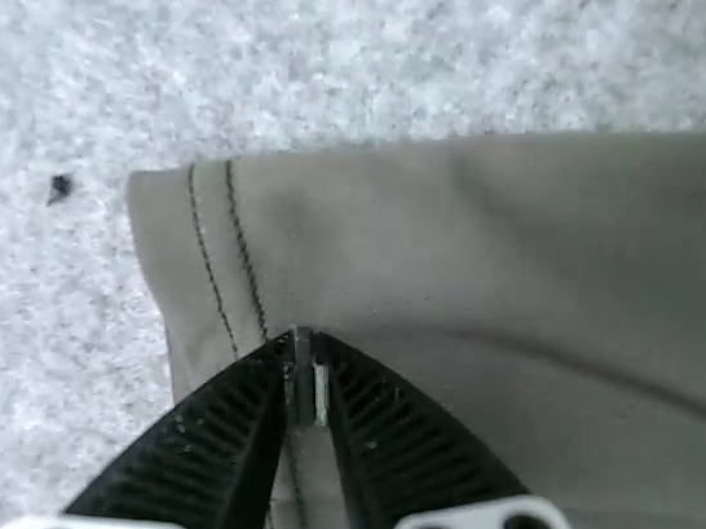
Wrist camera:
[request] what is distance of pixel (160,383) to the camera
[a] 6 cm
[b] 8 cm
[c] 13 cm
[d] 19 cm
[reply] c
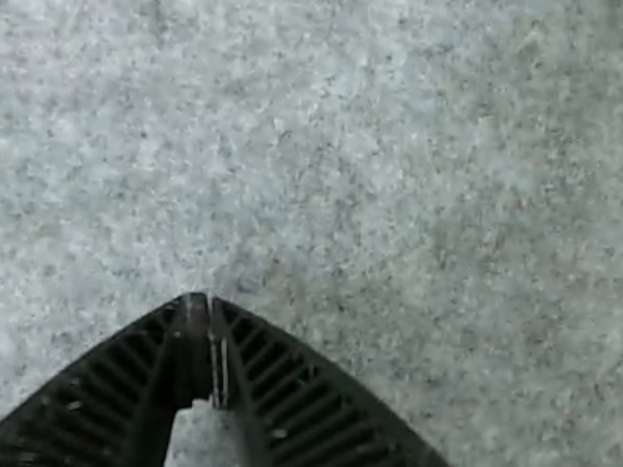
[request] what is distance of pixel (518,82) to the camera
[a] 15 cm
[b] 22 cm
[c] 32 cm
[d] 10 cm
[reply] a
